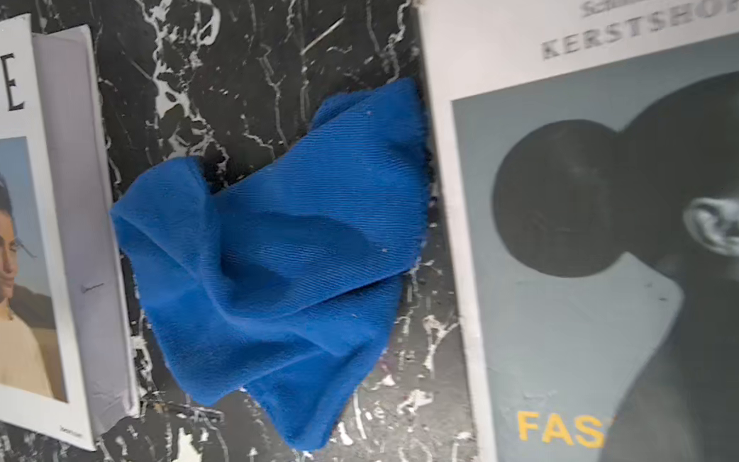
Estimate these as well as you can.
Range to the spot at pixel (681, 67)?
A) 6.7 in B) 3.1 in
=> A
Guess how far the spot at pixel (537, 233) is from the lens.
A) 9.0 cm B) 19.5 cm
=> B
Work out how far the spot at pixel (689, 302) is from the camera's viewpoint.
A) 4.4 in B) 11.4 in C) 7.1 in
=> C
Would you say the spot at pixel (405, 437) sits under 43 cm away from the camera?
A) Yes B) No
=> A
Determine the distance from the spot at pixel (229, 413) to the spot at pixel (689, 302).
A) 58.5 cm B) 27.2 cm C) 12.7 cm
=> B
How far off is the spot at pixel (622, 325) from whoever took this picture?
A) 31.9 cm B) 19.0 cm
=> B
